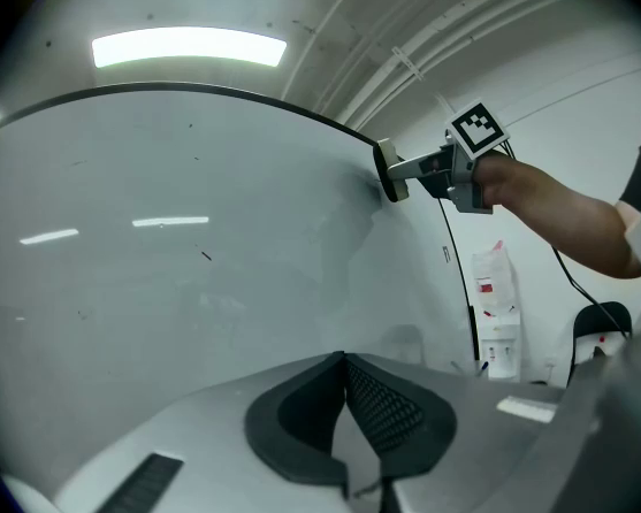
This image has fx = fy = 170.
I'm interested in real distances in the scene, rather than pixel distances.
Give me the direct distance from the spot at pixel (227, 284) to the spot at pixel (466, 184). Tell me briefly.
Straight line: 33 cm.
Which has more distance from the camera: the spot at pixel (333, 211) or the spot at pixel (181, 278)? Tell me briefly.
Farther: the spot at pixel (333, 211)
how much farther is the spot at pixel (416, 349) compared to the spot at pixel (466, 184)
Tell me briefly.
Depth difference is 9 cm.
How far does the camera sit from the spot at pixel (199, 274)? Tell me briefly.
The depth is 15 cm.
distance camera the spot at pixel (455, 190)
Tell me briefly.
Approximately 21 cm.
Estimate how far from the lens the spot at pixel (227, 284) is. Tell me briefly.
The spot at pixel (227, 284) sits about 16 cm away.
